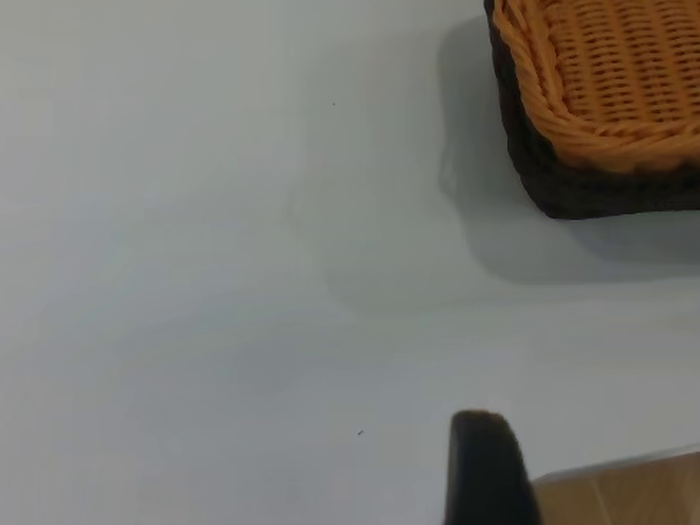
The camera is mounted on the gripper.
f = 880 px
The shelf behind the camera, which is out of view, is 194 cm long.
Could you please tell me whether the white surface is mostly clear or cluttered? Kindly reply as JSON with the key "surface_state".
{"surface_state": "mostly clear"}
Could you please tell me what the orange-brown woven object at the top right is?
A wicker-style basket
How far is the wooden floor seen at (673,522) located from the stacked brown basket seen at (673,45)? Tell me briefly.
Best guess: 37.8 inches.
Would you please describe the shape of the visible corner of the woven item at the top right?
Rounded
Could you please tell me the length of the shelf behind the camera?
194 cm
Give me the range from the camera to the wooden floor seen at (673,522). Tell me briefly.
50.8 inches or so.
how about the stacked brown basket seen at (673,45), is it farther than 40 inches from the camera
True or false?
false
